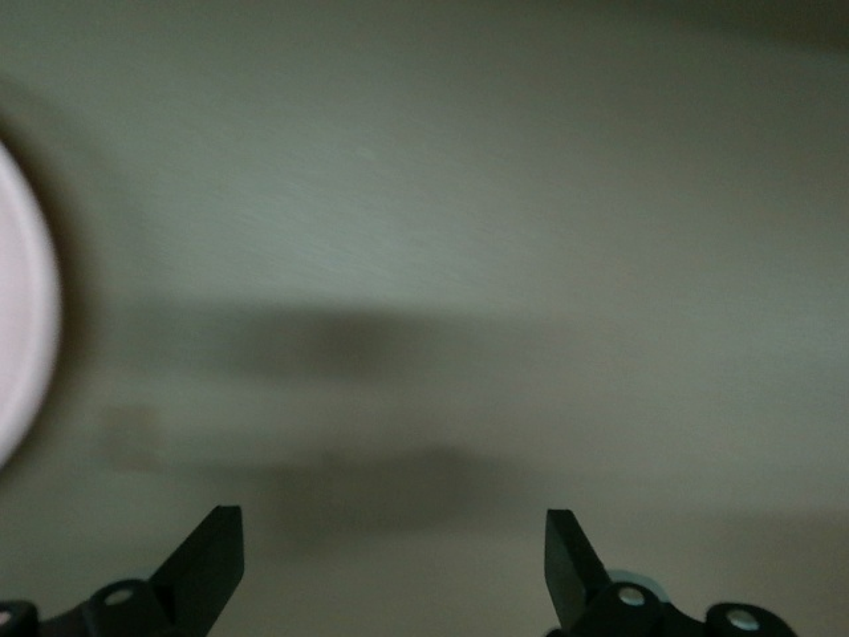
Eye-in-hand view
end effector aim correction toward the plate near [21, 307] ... Left 0.14 metres; up 0.07 metres
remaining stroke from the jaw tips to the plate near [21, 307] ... 0.03 metres
